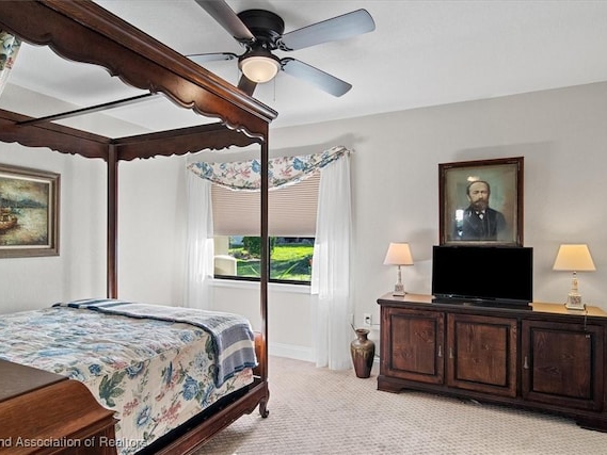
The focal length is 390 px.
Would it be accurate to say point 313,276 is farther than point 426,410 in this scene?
Yes

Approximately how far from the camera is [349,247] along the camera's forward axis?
157 inches

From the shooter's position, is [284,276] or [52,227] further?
[284,276]

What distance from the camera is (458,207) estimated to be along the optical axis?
3.52 meters

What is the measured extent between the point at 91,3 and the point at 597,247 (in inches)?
143

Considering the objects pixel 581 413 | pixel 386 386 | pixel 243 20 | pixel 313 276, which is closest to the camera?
pixel 243 20

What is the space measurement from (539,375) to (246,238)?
319 centimetres

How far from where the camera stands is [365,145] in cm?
399

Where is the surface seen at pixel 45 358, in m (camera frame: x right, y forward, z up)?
(-1.17, 1.75, -0.59)

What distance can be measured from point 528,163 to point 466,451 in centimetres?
230

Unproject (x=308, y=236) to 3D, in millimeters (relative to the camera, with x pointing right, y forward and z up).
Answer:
(56, 4288, -93)

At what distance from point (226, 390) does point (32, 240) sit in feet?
6.94

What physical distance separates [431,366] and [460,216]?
4.28 ft

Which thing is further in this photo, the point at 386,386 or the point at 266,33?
the point at 386,386

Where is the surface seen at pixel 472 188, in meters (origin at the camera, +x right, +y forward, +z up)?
(1.47, 3.46, 0.35)

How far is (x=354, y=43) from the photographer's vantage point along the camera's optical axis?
8.16 feet

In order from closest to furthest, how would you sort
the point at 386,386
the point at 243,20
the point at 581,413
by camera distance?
the point at 243,20, the point at 581,413, the point at 386,386

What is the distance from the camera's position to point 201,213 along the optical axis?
470 cm

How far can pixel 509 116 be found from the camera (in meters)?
3.41

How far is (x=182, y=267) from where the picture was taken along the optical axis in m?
4.78

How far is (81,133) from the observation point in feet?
11.1

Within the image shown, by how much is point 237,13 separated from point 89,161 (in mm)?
2366

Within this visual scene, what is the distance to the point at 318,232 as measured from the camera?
409cm
